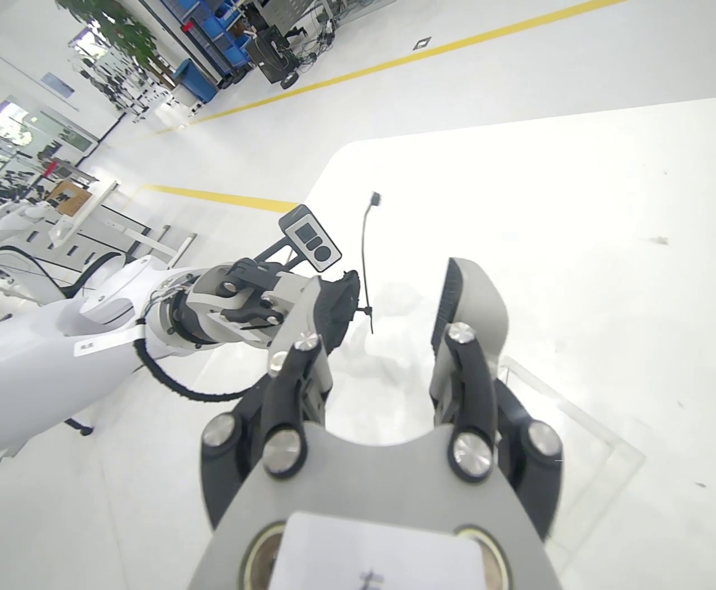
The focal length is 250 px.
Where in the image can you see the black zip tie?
[364,252]

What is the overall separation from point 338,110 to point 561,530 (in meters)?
2.628

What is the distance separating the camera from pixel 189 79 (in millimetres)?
3981

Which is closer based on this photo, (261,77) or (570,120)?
(570,120)

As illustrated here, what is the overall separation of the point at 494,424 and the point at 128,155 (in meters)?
6.693

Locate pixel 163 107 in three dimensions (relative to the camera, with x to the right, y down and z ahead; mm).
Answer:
(-3963, -3089, 4569)

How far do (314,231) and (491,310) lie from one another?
0.205 m

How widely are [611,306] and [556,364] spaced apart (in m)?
0.072

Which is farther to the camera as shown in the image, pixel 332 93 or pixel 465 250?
pixel 332 93

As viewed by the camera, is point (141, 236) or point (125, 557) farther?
point (141, 236)

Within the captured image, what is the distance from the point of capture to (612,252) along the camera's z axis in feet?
0.801

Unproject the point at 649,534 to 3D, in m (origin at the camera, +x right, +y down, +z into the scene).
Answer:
(0.176, 0.169, 0.159)

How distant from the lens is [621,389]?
0.198 m

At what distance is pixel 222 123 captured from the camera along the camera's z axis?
355.4cm

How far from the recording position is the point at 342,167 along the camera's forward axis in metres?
0.534

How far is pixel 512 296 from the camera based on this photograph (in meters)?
0.265

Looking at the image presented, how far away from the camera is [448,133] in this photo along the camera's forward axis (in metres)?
0.434

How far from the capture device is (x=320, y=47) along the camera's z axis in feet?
9.871
